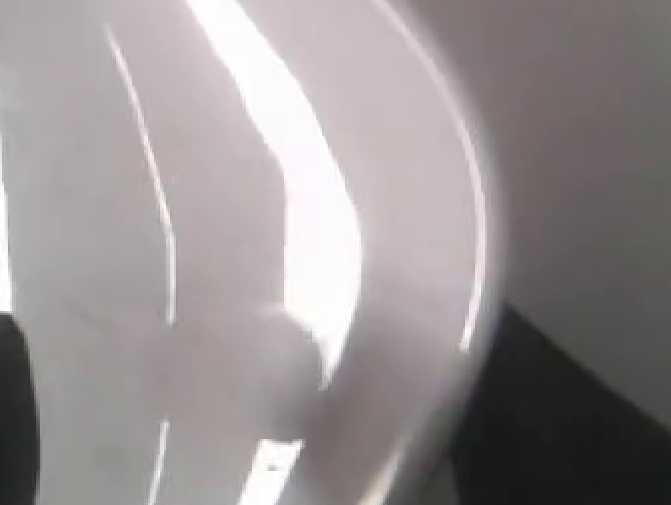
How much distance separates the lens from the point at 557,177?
139 millimetres

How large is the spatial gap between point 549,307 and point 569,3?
4.2cm

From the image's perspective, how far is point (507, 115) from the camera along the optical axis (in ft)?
0.463

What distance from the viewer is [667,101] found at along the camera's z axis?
5.32 inches

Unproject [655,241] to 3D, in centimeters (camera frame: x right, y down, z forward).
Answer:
(4.1, -0.2, 13.6)

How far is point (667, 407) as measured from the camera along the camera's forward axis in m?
0.136

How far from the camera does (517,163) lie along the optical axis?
0.462 ft

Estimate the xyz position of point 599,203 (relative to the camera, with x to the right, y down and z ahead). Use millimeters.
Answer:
(35, -7, 138)

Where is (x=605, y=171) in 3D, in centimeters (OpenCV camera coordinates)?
(3.6, -1.1, 13.8)

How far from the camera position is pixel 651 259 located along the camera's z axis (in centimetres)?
13.6

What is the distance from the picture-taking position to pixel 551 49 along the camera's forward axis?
139mm

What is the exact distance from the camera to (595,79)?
0.137 metres

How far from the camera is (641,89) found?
5.35 inches
